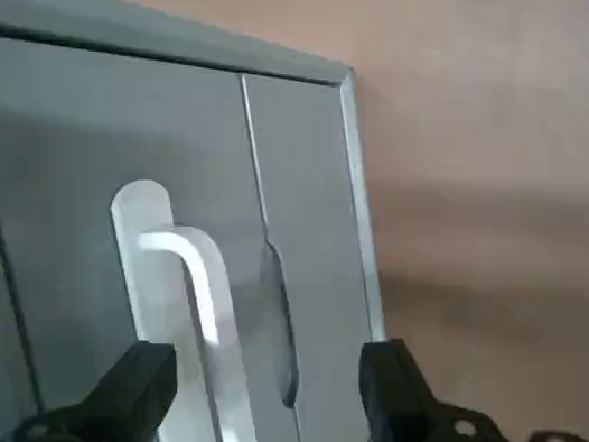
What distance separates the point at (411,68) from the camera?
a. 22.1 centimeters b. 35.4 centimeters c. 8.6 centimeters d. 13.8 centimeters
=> b.
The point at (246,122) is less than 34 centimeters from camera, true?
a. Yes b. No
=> a.
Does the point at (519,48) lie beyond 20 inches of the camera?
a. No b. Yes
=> a.
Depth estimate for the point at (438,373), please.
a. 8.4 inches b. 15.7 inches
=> b.
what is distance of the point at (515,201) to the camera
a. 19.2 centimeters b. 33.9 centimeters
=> b.
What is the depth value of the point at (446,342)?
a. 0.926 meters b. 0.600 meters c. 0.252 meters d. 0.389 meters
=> d.
